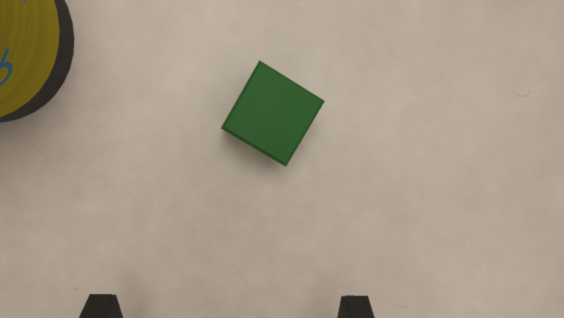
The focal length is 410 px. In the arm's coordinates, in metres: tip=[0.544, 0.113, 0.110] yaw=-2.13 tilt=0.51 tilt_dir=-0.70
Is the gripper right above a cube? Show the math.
Cube: pixel (272, 113)
Spot straight below the gripper: (229, 271)
Offset right in the image ≈ 0.015 m
Offset up in the image ≈ 0.067 m
Image right, in the arm's axes = (cos(yaw), sin(yaw)) = (cos(-2.13), sin(-2.13)) = (-0.531, -0.848)
Image up, in the arm's axes = (-sin(yaw), cos(yaw)) = (0.848, -0.531)
Move = offset right × image right + offset up × image up = 0.015 × (-0.531, -0.848) + 0.067 × (0.848, -0.531) = (0.049, -0.048) m
Target = tip + move = (0.544, 0.113) + (0.049, -0.048) = (0.593, 0.065) m
Length of the move = √(0.049² + (-0.048)²) = 0.069 m
Lined up (within 0.02 m)? 0.069 ≥ 0.02, so no
